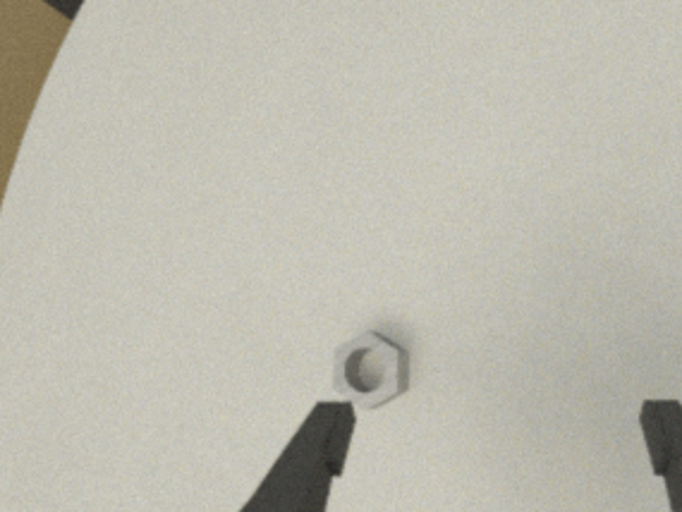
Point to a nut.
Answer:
(350, 369)

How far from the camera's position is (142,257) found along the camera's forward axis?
27.3cm

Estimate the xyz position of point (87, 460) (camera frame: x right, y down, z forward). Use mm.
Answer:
(-156, 111, 271)

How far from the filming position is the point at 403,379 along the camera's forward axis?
188mm

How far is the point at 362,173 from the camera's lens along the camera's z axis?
8.73 inches

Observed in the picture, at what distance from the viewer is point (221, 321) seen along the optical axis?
23.9cm

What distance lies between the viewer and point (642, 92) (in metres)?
0.175

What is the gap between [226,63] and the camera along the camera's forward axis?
0.278 metres

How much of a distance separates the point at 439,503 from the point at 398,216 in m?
0.113

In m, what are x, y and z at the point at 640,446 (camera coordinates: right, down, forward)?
(0.100, 0.067, 0.151)

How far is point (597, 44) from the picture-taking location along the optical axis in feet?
0.617

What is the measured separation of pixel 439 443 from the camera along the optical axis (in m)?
0.184

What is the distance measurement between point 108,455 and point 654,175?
30.0cm
